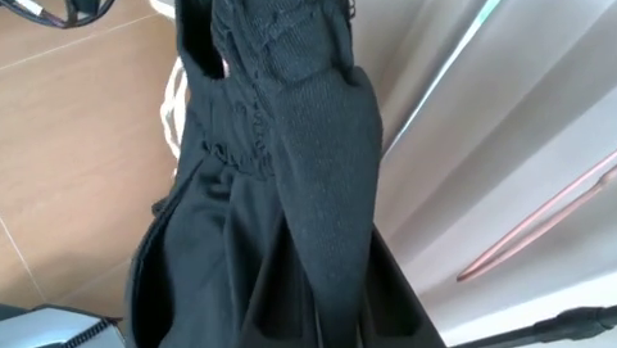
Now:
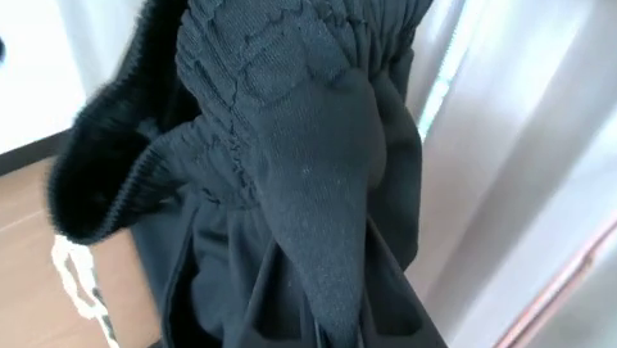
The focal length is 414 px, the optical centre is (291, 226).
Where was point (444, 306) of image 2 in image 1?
[453, 198]
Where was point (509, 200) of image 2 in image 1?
[546, 107]
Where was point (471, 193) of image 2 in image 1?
[511, 93]
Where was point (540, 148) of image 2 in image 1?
[595, 58]
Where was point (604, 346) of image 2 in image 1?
[588, 254]
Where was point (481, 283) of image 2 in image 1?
[495, 182]
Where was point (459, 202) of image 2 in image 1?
[497, 101]
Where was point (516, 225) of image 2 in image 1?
[545, 132]
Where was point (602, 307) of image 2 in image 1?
[598, 221]
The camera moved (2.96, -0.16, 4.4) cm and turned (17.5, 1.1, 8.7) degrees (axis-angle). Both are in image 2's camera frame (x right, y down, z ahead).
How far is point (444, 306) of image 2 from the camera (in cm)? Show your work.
Same point in image 1: (453, 198)
Lens distortion: small
Corrected for the turn = (453, 198) rotated by (-17.5, -1.1, -8.7) degrees = (450, 301)
Disparity in x = 450 − 444 = 6 px, too small to triangulate
Depth ≈ 78.7 cm
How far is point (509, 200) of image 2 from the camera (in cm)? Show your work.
Same point in image 1: (546, 107)
Lens distortion: small
Corrected for the turn = (546, 107) rotated by (-17.5, -1.1, -8.7) degrees = (512, 203)
Disparity in x = 512 − 509 = 3 px, too small to triangulate
Depth ≈ 56.0 cm
